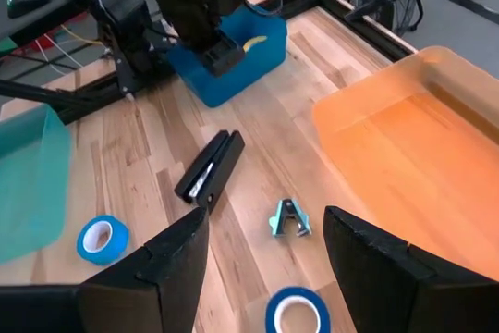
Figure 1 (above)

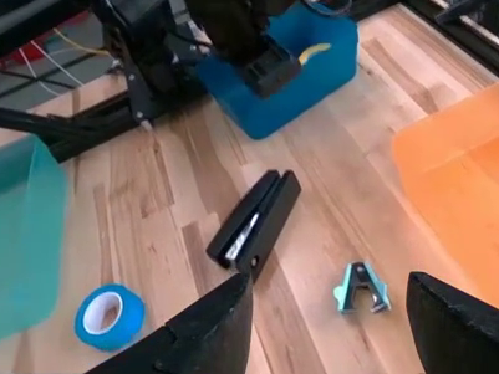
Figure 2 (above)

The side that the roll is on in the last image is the left.
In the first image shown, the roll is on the left.
